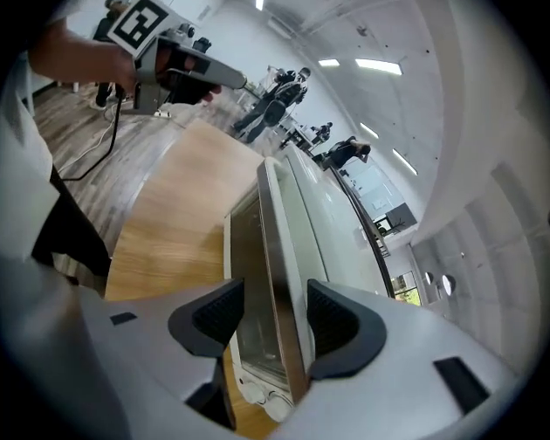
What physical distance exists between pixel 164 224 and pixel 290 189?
29.0 cm

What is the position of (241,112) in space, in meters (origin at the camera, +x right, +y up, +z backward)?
(-0.937, 2.982, -2.994)

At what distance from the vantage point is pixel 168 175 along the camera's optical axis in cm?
29.7

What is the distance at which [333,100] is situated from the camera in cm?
408.8

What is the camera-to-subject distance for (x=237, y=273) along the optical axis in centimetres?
23.6

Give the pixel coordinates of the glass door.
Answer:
(257, 310)

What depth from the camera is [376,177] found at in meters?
4.271

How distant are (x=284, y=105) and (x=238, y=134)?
41.09 inches

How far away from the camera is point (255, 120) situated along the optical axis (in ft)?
6.935

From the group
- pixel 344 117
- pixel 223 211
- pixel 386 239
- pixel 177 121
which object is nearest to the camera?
pixel 223 211

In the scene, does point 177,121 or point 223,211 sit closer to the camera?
point 223,211

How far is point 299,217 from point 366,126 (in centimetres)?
662.0

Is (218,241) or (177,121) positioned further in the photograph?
(177,121)

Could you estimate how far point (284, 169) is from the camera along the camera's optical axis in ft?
0.473

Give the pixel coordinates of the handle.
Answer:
(276, 250)

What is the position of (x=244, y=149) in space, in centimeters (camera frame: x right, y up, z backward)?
(-16.0, 37.2, -64.2)

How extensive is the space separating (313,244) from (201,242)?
0.284 metres

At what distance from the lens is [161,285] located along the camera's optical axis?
0.196 meters

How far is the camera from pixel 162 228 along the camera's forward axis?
0.244 metres
